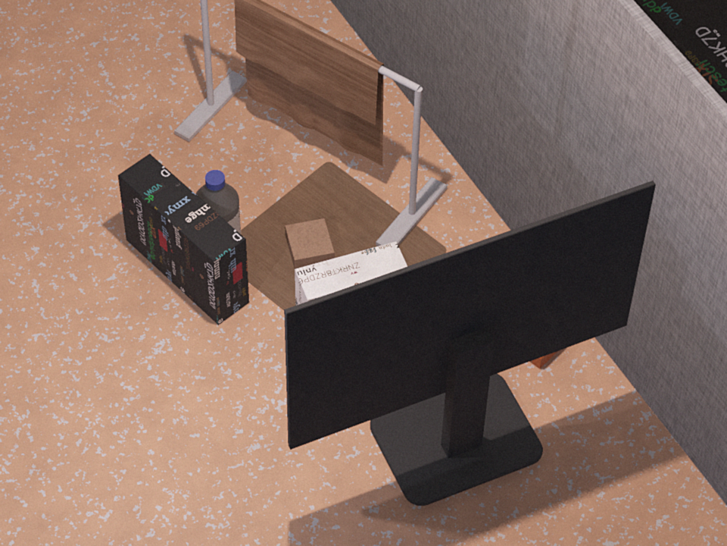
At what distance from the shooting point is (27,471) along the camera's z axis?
9.722 ft

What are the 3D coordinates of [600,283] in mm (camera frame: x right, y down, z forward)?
(328, 15, 2827)

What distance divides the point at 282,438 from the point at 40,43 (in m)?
0.889

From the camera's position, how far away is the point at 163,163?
330.8 centimetres

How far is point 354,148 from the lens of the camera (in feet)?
10.597

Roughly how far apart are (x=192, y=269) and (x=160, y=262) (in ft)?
0.336

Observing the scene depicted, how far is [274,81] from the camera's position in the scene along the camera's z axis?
323.5cm

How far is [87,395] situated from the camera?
3.042m

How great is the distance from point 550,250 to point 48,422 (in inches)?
32.17

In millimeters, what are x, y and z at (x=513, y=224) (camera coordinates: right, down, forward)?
(286, -92, 3886)

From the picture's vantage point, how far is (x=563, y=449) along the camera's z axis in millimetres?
2998

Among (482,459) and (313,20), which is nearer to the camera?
(482,459)

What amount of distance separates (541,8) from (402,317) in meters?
0.915

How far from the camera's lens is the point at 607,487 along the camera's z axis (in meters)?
2.961

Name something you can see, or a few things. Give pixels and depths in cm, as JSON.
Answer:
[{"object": "monitor", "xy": [461, 343], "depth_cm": 276.8}]

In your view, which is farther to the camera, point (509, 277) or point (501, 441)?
point (501, 441)

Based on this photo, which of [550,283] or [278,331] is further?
[278,331]

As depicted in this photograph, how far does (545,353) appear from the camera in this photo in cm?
291.2
